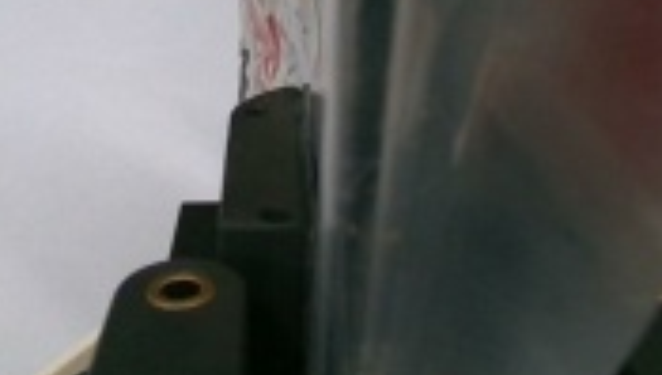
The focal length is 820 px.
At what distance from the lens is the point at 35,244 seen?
325 mm

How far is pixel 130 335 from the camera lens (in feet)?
0.228

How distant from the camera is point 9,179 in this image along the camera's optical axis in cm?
34.1

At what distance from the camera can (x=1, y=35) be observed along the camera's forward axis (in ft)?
1.283

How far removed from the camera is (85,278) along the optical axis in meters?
0.318

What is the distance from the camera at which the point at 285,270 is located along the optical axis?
0.083 meters

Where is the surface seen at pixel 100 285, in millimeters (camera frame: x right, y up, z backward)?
(-89, -37, -317)

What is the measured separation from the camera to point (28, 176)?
0.344 metres

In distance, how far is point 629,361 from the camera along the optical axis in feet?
0.227

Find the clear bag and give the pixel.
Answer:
(512, 115)

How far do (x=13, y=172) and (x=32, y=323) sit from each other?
7.4 centimetres

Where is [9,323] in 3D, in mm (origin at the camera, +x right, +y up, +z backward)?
(-118, -50, -303)
